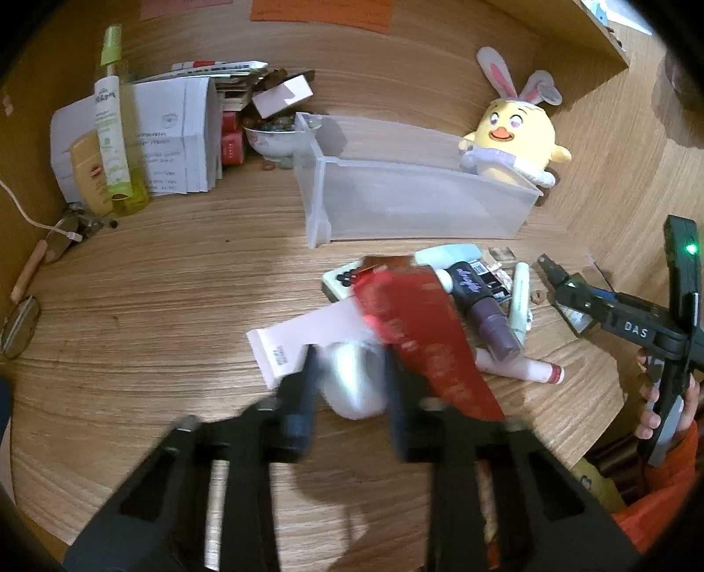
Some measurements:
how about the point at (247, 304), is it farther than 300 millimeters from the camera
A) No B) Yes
A
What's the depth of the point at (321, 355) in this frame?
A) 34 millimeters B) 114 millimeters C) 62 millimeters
B
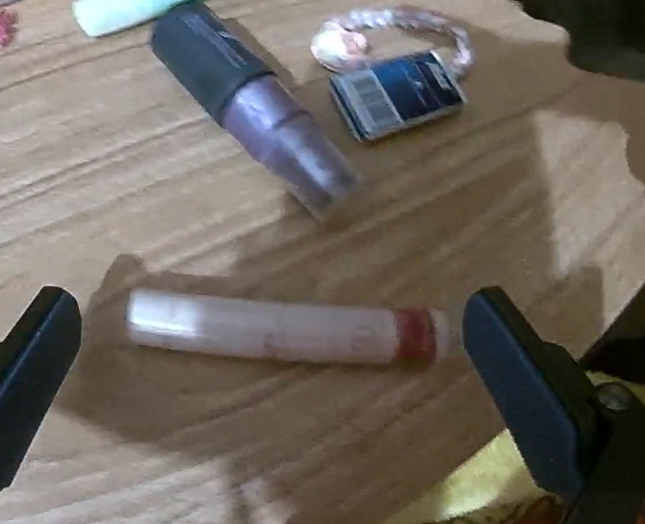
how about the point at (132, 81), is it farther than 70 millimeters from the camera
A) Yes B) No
A
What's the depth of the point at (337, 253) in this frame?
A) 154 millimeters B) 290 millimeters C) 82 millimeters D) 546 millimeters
A
